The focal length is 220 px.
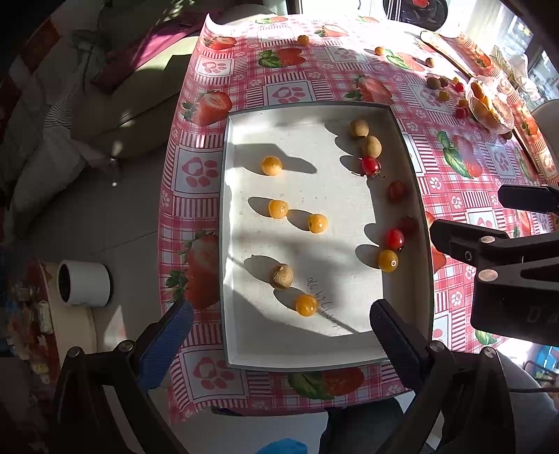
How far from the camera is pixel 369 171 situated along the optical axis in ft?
0.729

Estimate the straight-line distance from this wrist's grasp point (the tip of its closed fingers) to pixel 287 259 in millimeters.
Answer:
98

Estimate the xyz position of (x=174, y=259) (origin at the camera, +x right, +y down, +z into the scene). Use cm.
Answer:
(-11.8, 2.3, 21.6)

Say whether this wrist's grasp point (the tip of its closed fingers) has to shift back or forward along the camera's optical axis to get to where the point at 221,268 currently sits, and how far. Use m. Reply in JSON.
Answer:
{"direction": "forward", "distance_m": 0.072}

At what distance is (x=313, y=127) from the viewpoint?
25.6 centimetres

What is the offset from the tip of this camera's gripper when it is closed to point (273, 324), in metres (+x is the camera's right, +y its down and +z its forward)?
(-0.008, 0.056, 0.086)

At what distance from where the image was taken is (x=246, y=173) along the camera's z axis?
253mm

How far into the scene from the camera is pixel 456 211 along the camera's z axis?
0.218 m

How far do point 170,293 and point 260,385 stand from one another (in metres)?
0.145

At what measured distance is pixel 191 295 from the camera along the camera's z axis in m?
0.222

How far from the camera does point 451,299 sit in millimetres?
200

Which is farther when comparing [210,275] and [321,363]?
[210,275]

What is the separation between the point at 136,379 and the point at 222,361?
0.192 meters

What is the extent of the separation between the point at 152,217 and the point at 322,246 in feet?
3.109

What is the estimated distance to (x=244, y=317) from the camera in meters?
0.222

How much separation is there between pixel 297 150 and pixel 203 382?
30.5cm

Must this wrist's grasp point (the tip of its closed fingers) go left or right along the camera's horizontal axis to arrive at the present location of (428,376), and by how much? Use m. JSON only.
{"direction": "right", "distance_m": 0.049}

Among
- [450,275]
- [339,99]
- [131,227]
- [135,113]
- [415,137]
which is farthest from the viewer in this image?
[131,227]

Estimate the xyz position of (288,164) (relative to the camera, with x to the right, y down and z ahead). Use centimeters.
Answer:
(0.8, -8.9, 24.9)

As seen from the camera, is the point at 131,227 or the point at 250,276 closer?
the point at 250,276

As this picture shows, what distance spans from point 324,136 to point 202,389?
347mm

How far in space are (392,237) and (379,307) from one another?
131 millimetres

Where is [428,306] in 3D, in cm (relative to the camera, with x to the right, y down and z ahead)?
(15.2, 7.1, 17.8)

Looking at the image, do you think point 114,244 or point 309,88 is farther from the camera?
point 114,244

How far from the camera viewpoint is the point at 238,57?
0.316 metres

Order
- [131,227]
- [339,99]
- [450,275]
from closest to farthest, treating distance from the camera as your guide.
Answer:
[450,275] < [339,99] < [131,227]

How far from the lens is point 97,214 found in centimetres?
96.8
